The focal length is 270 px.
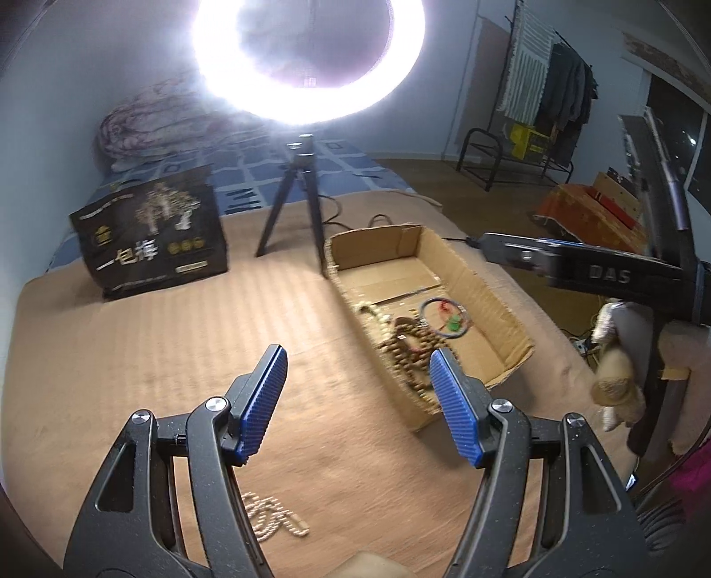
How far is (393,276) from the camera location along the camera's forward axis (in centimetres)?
41.1

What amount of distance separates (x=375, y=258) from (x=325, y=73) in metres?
0.278

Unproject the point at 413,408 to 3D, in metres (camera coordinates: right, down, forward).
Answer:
(0.051, 0.115, 0.224)

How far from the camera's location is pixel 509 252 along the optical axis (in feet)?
0.472

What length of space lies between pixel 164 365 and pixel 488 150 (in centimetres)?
209.1

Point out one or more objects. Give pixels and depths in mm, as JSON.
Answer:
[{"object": "tan blanket", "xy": [133, 355], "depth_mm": 256}]

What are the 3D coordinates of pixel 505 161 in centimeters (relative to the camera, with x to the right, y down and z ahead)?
(136.5, -109.2, 207.2)

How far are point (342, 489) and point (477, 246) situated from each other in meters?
0.491

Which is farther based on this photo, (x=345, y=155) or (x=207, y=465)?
(x=345, y=155)

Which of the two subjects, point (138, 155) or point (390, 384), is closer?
point (390, 384)

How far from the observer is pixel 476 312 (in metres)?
0.353

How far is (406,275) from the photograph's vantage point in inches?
16.39

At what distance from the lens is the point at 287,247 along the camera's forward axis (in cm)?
44.4

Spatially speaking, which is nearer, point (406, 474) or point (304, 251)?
point (406, 474)

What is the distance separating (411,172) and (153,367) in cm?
179.9

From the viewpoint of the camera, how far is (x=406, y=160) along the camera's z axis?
74.68 inches

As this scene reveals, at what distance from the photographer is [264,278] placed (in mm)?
388

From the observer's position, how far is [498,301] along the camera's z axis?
0.318m
